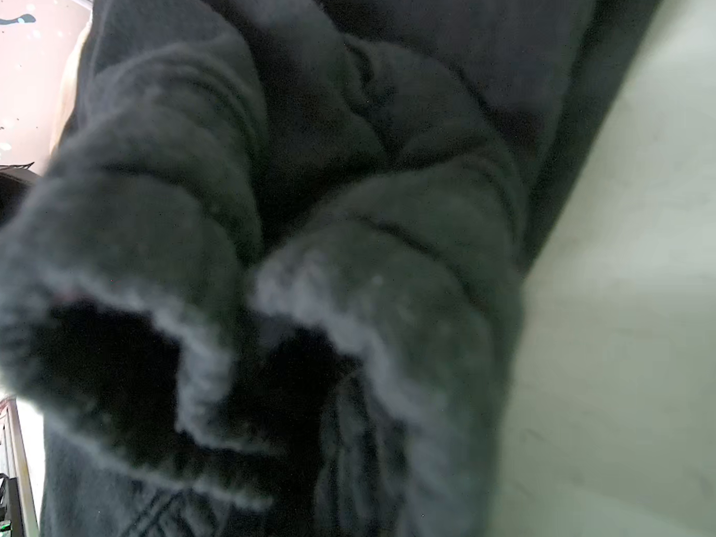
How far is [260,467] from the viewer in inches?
3.03

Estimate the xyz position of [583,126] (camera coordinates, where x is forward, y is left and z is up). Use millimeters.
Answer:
(78, -44, 27)

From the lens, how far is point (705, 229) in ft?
0.22

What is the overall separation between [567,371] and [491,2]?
2.96 inches

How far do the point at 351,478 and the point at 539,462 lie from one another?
4.0cm

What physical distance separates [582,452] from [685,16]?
76mm

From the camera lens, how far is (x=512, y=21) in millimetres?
79

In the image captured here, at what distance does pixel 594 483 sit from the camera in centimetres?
7.6

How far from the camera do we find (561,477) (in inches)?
3.11

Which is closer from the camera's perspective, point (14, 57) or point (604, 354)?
point (604, 354)

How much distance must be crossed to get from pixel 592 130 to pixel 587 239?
20 millimetres

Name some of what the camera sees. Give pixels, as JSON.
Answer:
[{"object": "bunched black cloth", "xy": [289, 226]}]

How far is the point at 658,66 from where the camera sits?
0.235ft

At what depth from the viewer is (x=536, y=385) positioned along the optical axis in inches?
3.26

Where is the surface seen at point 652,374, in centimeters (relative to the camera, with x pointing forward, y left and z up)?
(7.2, -5.0, -1.7)

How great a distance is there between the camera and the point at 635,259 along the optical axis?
0.07 m

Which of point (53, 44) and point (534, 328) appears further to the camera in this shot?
point (53, 44)

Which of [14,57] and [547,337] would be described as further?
[14,57]
